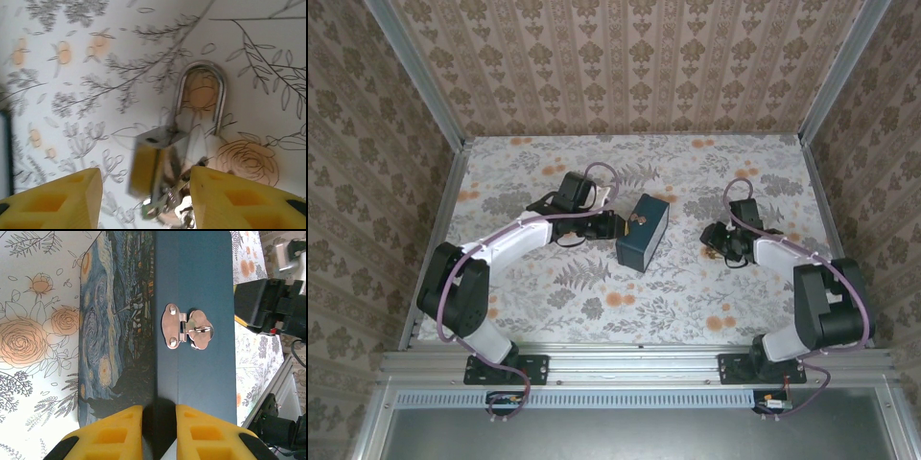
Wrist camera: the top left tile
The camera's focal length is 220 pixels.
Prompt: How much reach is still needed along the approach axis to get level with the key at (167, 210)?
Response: Looks like 1.1 centimeters.

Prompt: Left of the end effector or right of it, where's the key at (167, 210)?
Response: Right, judging by the image.

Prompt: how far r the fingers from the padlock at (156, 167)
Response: 0.6 centimeters from the fingertips.

